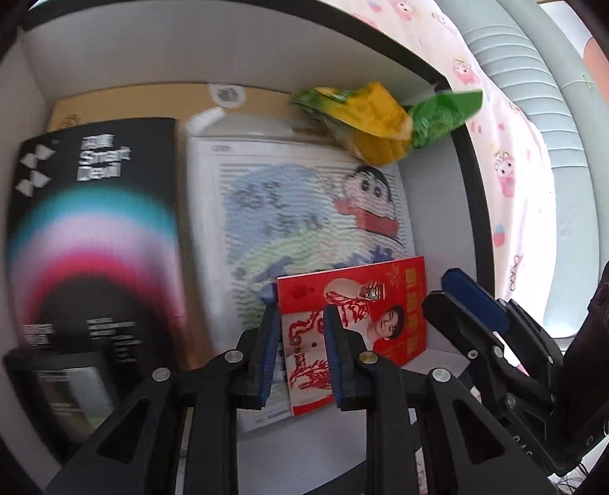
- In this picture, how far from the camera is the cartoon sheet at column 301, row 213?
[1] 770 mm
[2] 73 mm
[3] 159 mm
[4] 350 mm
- 3
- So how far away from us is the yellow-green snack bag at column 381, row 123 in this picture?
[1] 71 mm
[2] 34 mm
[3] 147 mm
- 3
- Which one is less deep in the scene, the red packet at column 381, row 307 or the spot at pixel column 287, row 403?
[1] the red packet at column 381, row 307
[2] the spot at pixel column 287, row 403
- 2
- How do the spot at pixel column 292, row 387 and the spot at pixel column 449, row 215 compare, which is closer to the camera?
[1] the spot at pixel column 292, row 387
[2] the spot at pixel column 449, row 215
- 1
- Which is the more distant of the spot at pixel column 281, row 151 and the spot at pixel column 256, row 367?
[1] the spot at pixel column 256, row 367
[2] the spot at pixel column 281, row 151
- 2
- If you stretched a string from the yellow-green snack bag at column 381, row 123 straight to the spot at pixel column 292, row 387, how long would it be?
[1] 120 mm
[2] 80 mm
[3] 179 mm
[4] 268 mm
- 3
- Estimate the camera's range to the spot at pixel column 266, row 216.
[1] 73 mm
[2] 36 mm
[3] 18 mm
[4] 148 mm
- 4
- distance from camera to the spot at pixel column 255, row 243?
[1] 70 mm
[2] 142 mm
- 2
